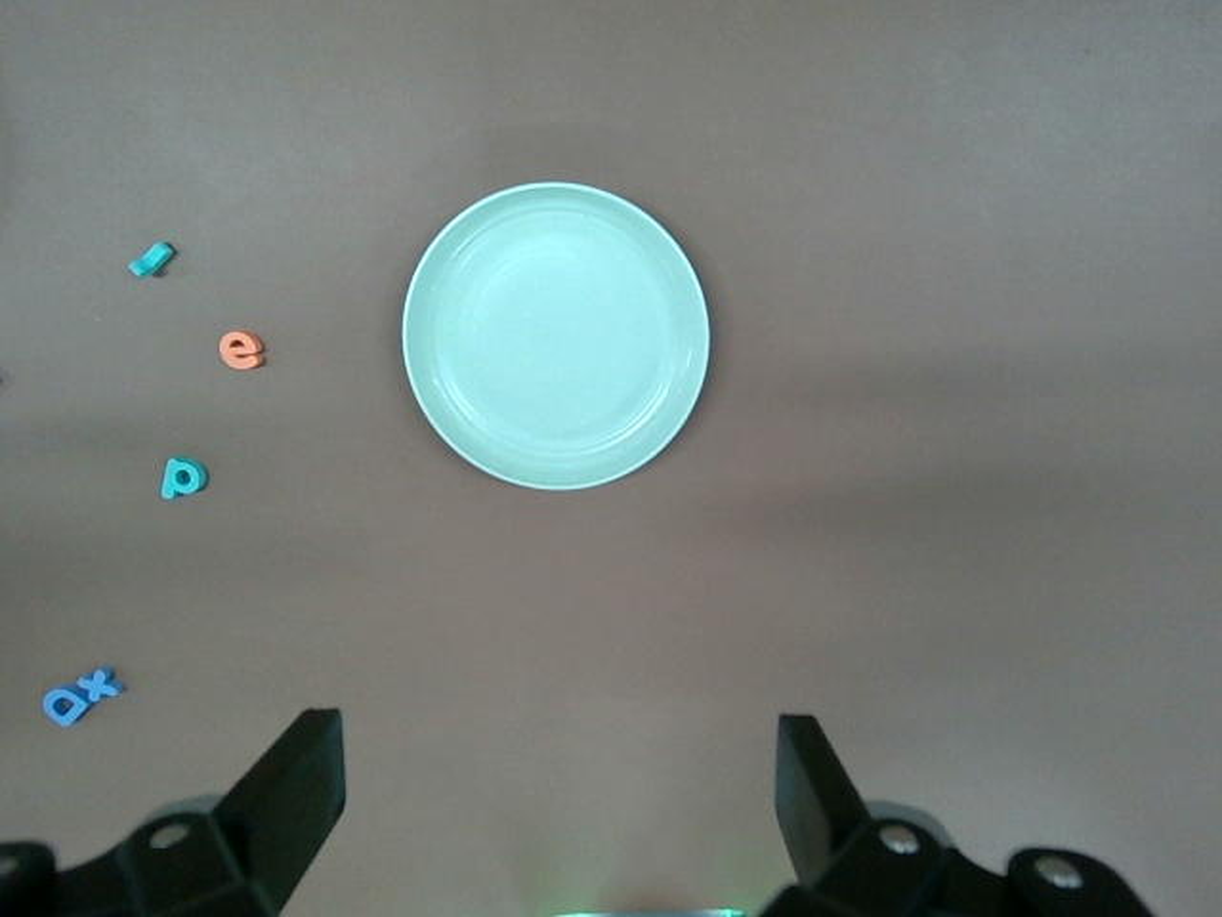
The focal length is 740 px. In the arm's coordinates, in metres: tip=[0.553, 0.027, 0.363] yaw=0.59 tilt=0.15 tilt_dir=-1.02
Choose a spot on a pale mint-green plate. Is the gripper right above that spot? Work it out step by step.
Pale mint-green plate: at (558, 316)
Spot straight below the gripper: (597, 407)
Gap right in the picture ~ -0.025 m
Gap up in the picture ~ 0.063 m
Picture right, in the arm's axes = (cos(yaw), sin(yaw)) = (cos(0.59), sin(0.59)) = (0.831, 0.556)
Picture up, in the arm's axes = (-sin(yaw), cos(yaw)) = (-0.556, 0.831)
Move = gap right * picture right + gap up * picture up = -0.025 * (0.831, 0.556) + 0.063 * (-0.556, 0.831) = (-0.056, 0.038) m
Goal = tip + move = (0.553, 0.027) + (-0.056, 0.038) = (0.497, 0.065) m
Distance to move = sqrt((-0.056)**2 + 0.038**2) = 0.068 m
Lined up (within 0.02 m)? 0.068 >= 0.02, so no
